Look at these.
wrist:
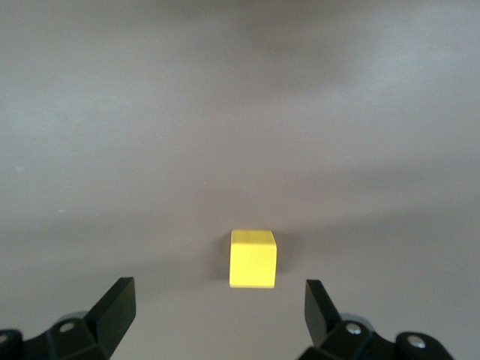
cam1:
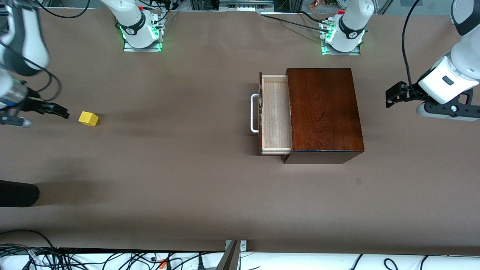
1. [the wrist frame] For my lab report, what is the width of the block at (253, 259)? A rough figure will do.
5 centimeters
